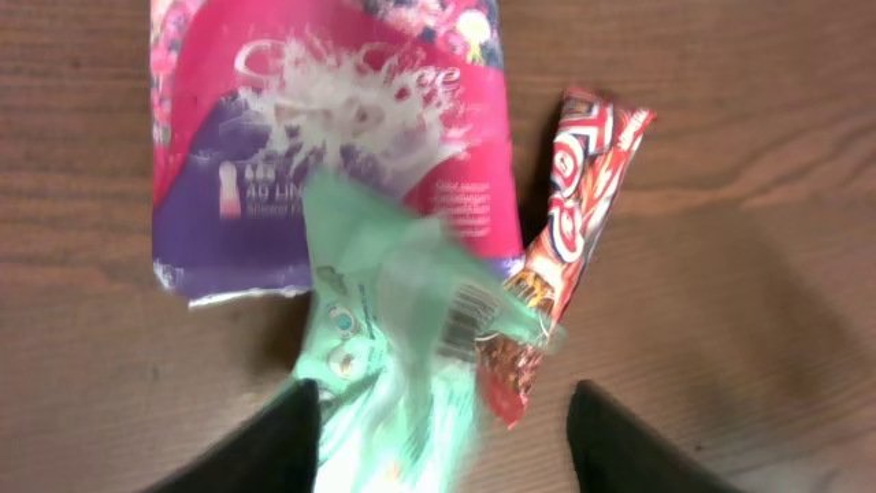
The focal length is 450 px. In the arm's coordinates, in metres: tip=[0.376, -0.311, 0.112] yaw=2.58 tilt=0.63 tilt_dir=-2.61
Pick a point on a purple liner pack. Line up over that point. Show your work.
Purple liner pack: pixel (351, 86)
Where the gripper would land: (358, 342)
Gap right in the image ≈ -0.014 m
Gap up in the image ≈ 0.094 m
Image right, in the arm's axes = (cos(yaw), sin(yaw)) = (cos(2.58), sin(2.58)) = (-0.846, 0.533)
Image up, in the arm's axes = (-sin(yaw), cos(yaw)) = (-0.533, -0.846)
Move = gap right × image right + gap up × image up = -0.014 × (-0.846, 0.533) + 0.094 × (-0.533, -0.846) = (-0.038, -0.087) m
New position = tip + move = (0.376, -0.311) + (-0.038, -0.087) = (0.338, -0.398) m
Length of the move = √((-0.038)² + (-0.087)²) = 0.095 m
Lined up already (within 0.02 m)? 0.095 ≥ 0.02, so no
